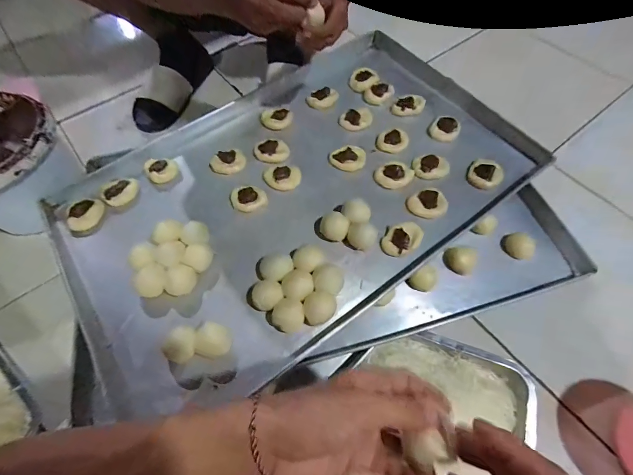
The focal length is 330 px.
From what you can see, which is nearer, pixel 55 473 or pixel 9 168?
pixel 55 473

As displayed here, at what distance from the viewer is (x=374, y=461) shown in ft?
0.796

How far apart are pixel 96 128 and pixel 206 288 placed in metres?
0.618

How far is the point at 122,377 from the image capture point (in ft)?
1.346

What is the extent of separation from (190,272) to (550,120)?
2.864 feet

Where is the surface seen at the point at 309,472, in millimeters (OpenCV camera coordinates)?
(-5, 166, 232)

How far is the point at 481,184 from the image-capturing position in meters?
0.532

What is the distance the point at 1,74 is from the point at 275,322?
1377 millimetres

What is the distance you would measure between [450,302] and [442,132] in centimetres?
29.7

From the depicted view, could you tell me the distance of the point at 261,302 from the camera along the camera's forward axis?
0.429m

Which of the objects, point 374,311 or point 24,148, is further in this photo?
point 24,148

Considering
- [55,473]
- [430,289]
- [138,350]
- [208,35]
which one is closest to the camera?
[55,473]

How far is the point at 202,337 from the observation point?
0.412 metres

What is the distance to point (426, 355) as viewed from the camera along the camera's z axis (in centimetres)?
50.6

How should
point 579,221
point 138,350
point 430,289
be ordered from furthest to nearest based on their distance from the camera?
point 579,221, point 430,289, point 138,350

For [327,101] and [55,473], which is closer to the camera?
[55,473]

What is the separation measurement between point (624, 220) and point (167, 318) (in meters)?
0.834

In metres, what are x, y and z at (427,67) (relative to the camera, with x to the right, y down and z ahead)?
(0.224, -0.342, 0.664)

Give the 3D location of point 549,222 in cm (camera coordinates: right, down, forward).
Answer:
(36.9, -2.4, 52.3)

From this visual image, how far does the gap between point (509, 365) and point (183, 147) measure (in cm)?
63.4

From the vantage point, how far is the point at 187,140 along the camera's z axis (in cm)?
58.9

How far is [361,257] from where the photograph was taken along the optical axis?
1.581 ft

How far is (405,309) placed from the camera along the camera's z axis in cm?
47.2
